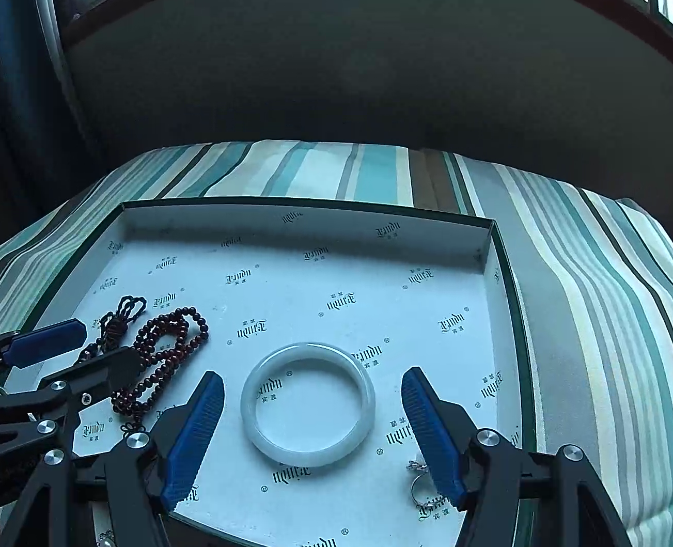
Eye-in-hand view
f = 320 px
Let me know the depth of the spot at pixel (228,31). 18.8 inches
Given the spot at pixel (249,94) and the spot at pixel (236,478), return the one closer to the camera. the spot at pixel (236,478)
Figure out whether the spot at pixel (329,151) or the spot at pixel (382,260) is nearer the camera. the spot at pixel (382,260)
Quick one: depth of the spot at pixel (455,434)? 3.0 inches
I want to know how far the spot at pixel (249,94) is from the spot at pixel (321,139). 7.5 inches
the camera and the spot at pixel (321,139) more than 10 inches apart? yep
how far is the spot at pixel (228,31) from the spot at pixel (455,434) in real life 28.4 inches
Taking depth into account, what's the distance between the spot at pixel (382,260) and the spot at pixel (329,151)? 8.5 inches
